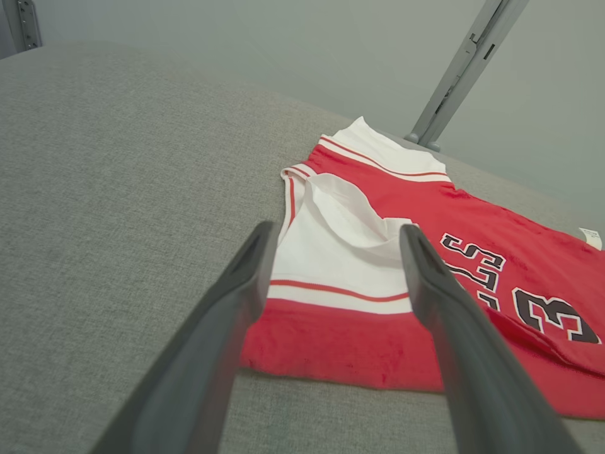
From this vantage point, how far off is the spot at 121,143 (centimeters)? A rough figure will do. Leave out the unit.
26
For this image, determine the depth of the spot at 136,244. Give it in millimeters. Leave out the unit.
200
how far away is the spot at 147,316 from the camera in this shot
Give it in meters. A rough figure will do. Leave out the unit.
0.18
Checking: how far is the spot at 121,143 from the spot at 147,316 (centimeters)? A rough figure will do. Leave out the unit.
16
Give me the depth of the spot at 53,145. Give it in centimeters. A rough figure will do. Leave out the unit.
24
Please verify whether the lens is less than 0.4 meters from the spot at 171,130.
Yep.
